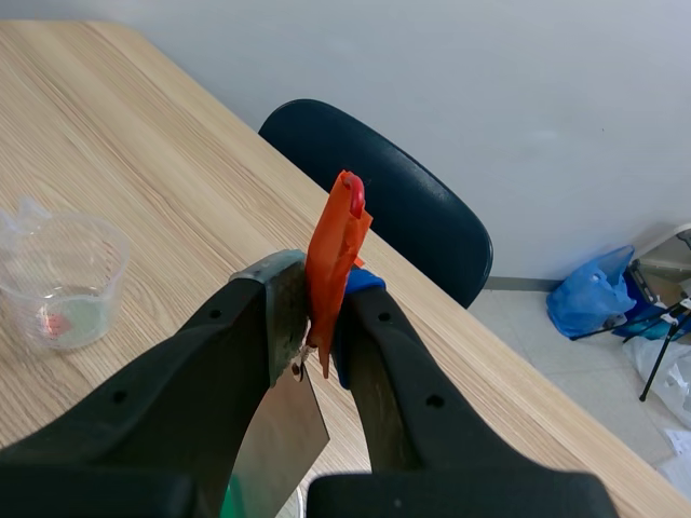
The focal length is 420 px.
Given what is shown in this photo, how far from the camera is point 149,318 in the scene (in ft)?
1.334

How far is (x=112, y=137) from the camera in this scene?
0.560m

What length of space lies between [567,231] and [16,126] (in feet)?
5.569

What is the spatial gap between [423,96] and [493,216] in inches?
23.34

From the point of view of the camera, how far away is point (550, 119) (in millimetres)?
1200

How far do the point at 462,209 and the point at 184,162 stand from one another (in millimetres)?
400

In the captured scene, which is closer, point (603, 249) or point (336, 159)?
point (336, 159)

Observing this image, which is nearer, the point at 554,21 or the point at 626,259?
the point at 554,21

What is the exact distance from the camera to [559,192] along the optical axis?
1459 mm

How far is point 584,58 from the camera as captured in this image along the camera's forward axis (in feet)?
3.513

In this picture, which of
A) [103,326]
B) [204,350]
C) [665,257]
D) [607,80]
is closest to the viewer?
[204,350]

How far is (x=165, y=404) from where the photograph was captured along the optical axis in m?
0.065

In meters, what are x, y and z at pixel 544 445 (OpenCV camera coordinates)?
(0.219, 0.215, 0.477)

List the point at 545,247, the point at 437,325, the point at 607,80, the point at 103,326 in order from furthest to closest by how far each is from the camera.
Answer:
the point at 545,247 > the point at 607,80 > the point at 437,325 > the point at 103,326

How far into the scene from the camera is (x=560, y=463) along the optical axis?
1.531 feet

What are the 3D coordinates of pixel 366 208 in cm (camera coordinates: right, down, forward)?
(2.3, -7.4, 66.3)

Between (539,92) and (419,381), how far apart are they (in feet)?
4.096

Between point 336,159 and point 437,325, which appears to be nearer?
point 437,325

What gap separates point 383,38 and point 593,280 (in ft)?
4.529

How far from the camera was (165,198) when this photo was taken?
52.0cm

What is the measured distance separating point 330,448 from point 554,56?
42.54 inches

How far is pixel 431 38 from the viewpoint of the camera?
0.937 m

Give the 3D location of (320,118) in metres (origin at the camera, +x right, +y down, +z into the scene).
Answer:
(-0.051, -0.222, 0.678)
